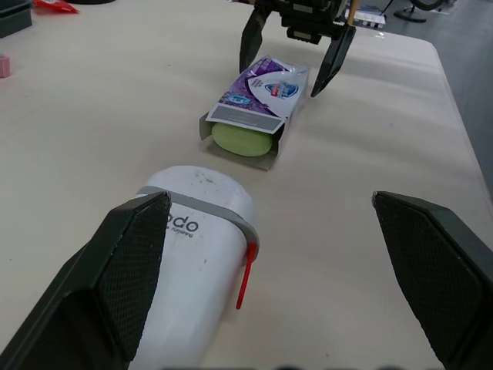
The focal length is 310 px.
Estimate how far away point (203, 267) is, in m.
0.130
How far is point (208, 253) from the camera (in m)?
0.135
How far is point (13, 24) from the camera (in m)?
0.363
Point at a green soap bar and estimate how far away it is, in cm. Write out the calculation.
Location: (241, 141)
Endpoints: (211, 134), (270, 149)
Apparent span = √((270 - 211)² + (149 - 134)²) = 61 px
Actual span ≈ 5.0 cm
Distance from the camera = focal length × actual span / apparent span = 310 × 5.0 / 61 = 25.4 cm
